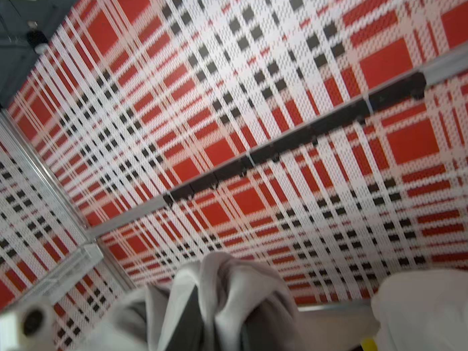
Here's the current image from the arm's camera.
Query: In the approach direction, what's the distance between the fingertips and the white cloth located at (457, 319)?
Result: 0.115 metres
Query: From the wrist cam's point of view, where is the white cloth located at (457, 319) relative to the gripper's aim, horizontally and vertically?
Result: 0.314 metres right and 0.218 metres down
